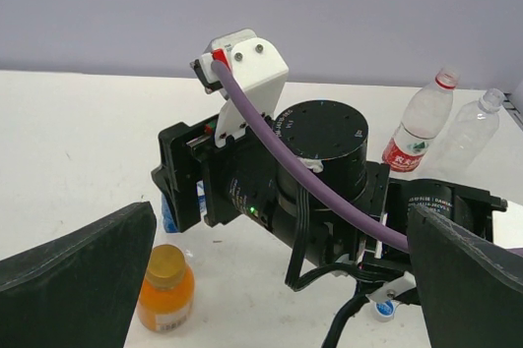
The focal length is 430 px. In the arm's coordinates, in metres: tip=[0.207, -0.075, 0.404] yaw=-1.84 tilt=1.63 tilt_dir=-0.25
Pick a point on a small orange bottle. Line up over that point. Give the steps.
Small orange bottle: pixel (164, 303)
Going straight down, the gripper lands: below the picture
Offset right in the picture ≈ -0.052 m
Offset up in the picture ≈ 0.102 m
Picture right, in the arm's axes = (cos(yaw), sin(yaw)) = (cos(-1.84), sin(-1.84)) = (-0.266, -0.964)
Picture up, in the arm's axes = (-sin(yaw), cos(yaw)) = (0.964, -0.266)
Move = offset right × picture right + offset up × picture up = -0.052 × (-0.266, -0.964) + 0.102 × (0.964, -0.266) = (0.112, 0.023) m
Target = tip + move = (0.207, -0.075) + (0.112, 0.023) = (0.319, -0.052) m
Distance to move = √(0.112² + 0.023²) = 0.114 m
Lined up to begin with (within 0.02 m)? 0.114 ≥ 0.02, so no
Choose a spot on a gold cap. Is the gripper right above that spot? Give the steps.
Gold cap: pixel (166, 263)
Going straight down, the gripper lands: below the picture
Offset right in the picture ≈ -0.055 m
Offset up in the picture ≈ 0.125 m
Picture right, in the arm's axes = (cos(yaw), sin(yaw)) = (cos(-1.84), sin(-1.84)) = (-0.266, -0.964)
Picture up, in the arm's axes = (-sin(yaw), cos(yaw)) = (0.964, -0.266)
Move = offset right × picture right + offset up × picture up = -0.055 × (-0.266, -0.964) + 0.125 × (0.964, -0.266) = (0.135, 0.020) m
Target = tip + move = (0.207, -0.075) + (0.135, 0.020) = (0.342, -0.055) m
Distance to move = √(0.135² + 0.020²) = 0.136 m
Lined up (within 0.02 m)? 0.136 ≥ 0.02, so no
